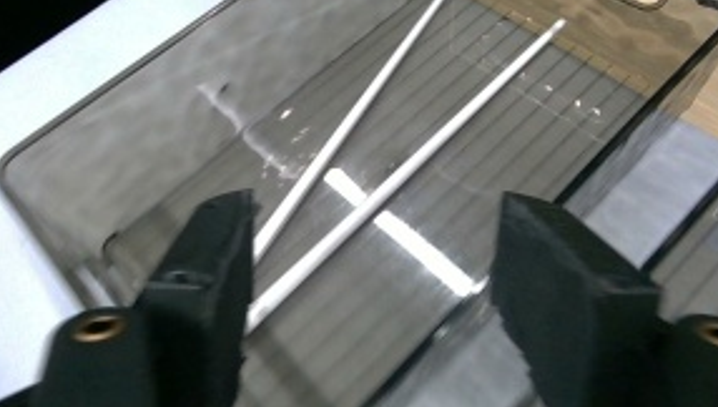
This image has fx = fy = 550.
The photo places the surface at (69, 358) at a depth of 60 millimeters.
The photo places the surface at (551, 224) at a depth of 89 millimeters.
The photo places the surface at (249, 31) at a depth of 242 millimeters.
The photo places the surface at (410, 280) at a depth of 236 millimeters.
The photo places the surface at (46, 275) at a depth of 256 millimeters.
